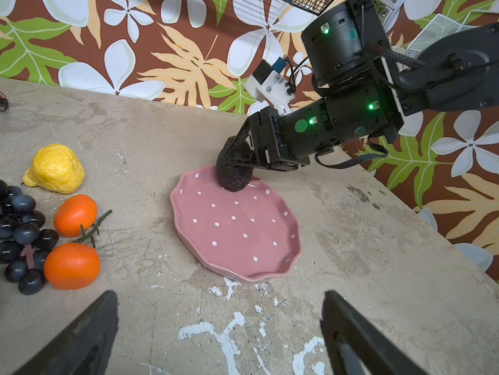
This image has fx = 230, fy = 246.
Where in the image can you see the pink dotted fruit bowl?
(234, 228)
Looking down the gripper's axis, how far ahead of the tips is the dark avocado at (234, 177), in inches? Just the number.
9.8
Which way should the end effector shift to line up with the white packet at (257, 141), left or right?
No white packet in this image
